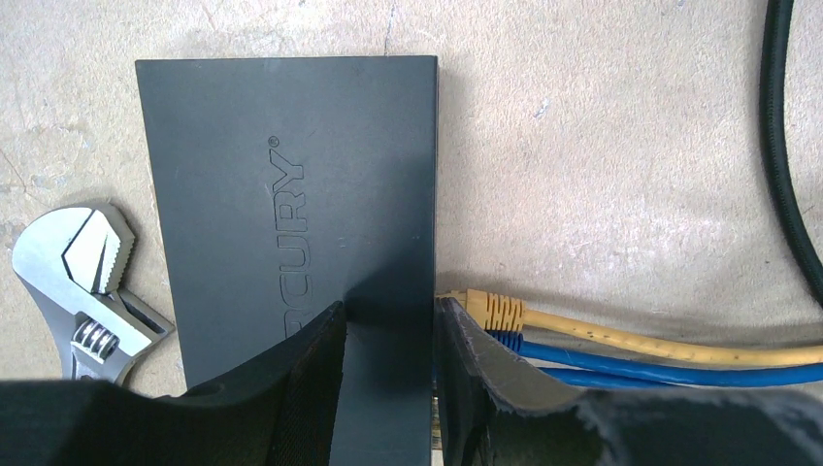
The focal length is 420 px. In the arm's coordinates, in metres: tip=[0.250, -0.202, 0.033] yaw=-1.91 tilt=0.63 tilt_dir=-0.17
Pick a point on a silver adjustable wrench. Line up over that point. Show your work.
Silver adjustable wrench: at (73, 247)
Spot straight below the gripper: (395, 305)
Offset right in the picture ≈ -0.134 m
Offset up in the picture ≈ 0.014 m
Picture right, in the arm's axes = (cos(yaw), sin(yaw)) = (cos(-1.91), sin(-1.91)) = (-0.333, -0.943)
Picture up, in the arm's axes = (-sin(yaw), cos(yaw)) = (0.943, -0.333)
Move = offset right × picture right + offset up × picture up = -0.134 × (-0.333, -0.943) + 0.014 × (0.943, -0.333) = (0.058, 0.122) m
Target = tip + move = (0.250, -0.202) + (0.058, 0.122) = (0.308, -0.080) m
Length of the move = √(0.058² + 0.122²) = 0.135 m
Already lined up (within 0.02 m)? 0.135 ≥ 0.02, so no
